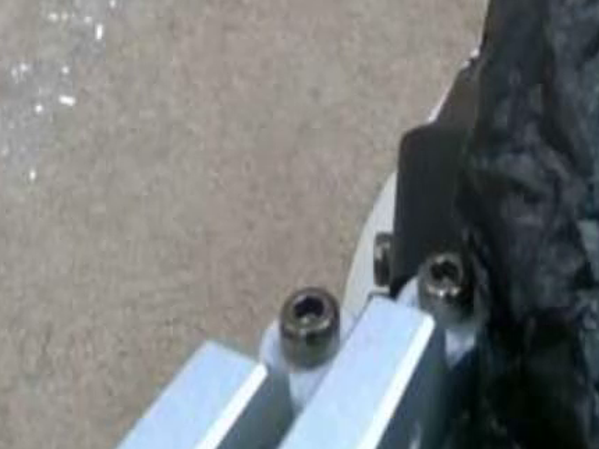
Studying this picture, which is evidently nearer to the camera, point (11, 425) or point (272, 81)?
point (11, 425)

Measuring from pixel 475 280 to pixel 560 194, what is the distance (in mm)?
16

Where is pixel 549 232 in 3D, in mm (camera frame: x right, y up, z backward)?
(34, -1, -88)

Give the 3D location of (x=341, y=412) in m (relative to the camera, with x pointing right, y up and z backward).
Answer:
(0.005, -0.016, -0.079)

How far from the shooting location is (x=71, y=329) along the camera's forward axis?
0.452 m

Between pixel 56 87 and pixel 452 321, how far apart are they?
1.484 ft

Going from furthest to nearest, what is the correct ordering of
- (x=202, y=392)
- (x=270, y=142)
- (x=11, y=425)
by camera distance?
(x=270, y=142)
(x=11, y=425)
(x=202, y=392)

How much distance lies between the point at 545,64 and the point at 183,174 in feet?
1.347

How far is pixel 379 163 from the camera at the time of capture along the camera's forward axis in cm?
50.0

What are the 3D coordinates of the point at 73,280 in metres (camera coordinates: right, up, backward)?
(-0.135, -0.024, -0.461)

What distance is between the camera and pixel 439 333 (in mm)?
90

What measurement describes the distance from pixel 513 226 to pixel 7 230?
1.411 feet

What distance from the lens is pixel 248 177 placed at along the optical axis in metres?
0.489

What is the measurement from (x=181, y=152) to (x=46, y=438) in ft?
0.499

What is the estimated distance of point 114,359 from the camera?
0.448m

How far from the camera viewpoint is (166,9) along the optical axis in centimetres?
52.7

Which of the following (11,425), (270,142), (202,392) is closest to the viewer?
(202,392)

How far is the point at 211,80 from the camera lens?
0.511m

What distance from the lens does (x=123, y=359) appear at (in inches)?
17.65

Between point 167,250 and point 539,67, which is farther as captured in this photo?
point 167,250

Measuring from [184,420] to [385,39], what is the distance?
0.473 meters

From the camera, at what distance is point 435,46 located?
0.534m

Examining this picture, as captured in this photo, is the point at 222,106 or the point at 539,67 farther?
the point at 222,106
